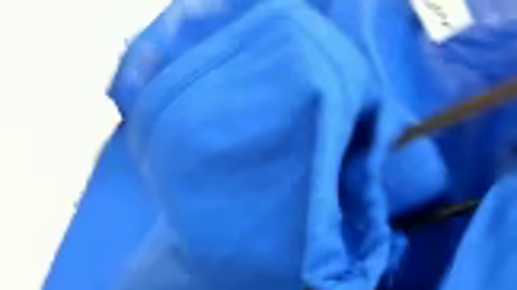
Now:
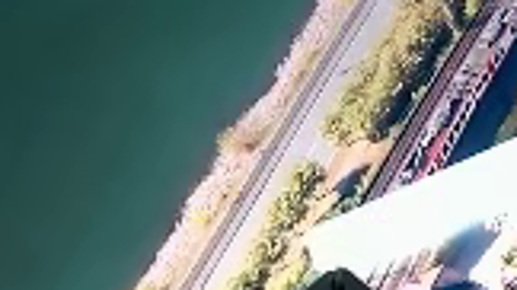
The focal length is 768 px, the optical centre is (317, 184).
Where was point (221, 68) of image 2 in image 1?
out of view
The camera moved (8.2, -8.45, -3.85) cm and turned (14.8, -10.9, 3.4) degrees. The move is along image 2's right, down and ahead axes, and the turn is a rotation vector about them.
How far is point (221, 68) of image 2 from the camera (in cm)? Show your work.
Same point in image 1: out of view, so can't triangulate
Estimated depth ≈ 68.5 cm
